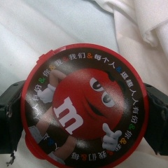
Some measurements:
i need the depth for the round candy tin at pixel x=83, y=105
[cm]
8.1 cm
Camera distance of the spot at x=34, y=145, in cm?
7.6 cm
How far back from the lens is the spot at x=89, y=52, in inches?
3.2 in
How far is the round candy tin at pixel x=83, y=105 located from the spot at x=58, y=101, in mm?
13 mm
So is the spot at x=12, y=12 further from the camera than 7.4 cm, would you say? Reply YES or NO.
YES
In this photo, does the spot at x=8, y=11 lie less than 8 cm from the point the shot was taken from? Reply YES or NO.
NO
